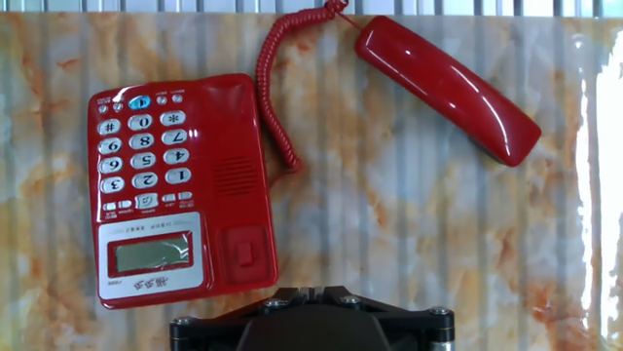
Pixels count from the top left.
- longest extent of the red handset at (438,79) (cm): 19.4
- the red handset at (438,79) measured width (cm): 4.6
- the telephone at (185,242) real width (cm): 16.2
